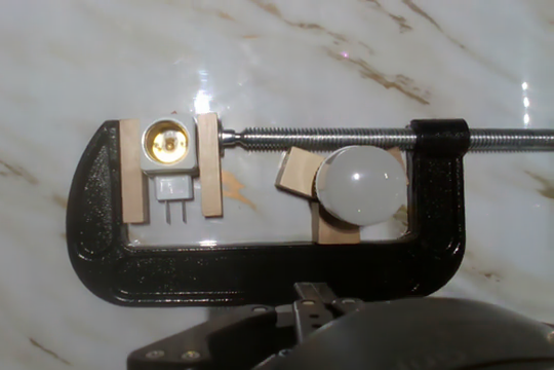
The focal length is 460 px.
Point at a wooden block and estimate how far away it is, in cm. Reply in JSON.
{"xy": [208, 119], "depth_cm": 33.9}
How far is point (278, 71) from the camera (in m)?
0.362
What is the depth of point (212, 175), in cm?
34.0
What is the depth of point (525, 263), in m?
0.367
